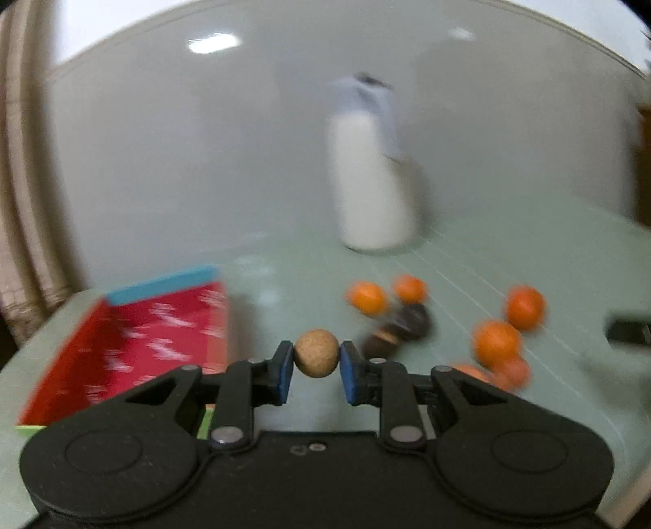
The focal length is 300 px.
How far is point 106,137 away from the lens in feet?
1.57

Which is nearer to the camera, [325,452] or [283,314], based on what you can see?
[325,452]

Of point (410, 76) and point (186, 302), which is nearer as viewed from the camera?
point (186, 302)

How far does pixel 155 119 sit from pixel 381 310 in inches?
21.76

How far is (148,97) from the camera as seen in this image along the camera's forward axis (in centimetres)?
46.4

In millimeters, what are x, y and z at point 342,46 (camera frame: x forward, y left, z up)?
(467, -46, 445)

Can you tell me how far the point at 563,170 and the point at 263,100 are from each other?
2.551 feet

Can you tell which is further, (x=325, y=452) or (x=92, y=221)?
(x=92, y=221)

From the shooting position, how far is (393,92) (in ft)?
1.67

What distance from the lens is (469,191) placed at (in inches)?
23.38

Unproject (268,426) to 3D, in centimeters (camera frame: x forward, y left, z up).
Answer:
(19.7, 3.6, -10.8)

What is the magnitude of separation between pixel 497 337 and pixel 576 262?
0.882 ft

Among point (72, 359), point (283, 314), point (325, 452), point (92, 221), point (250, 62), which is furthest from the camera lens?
point (92, 221)

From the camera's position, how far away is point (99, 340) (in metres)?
0.28

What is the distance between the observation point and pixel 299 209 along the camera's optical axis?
58.1 cm

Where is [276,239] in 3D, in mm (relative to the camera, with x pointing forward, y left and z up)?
(598, 84, 71)

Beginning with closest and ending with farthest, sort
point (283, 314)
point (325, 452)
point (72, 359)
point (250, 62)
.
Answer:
point (325, 452)
point (72, 359)
point (283, 314)
point (250, 62)

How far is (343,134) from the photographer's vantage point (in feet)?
1.35

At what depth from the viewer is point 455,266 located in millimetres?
379

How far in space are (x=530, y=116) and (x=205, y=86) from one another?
29.13 inches

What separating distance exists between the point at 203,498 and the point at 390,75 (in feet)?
2.13

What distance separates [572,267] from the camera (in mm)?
303

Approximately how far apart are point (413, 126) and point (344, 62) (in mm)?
187
